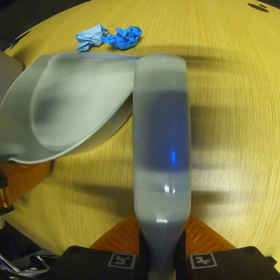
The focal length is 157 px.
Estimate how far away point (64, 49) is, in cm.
16.6
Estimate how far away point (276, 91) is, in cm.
13.1
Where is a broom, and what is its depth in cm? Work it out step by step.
Position in the image: (161, 138)
Endpoints: (133, 187), (190, 186)
Apparent span = √((190 - 133)² + (187 - 186)²) = 57 px
Actual span ≈ 3.2 cm
Distance from the camera = focal length × actual span / apparent span = 157 × 3.2 / 57 = 8.8 cm
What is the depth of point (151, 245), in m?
0.085
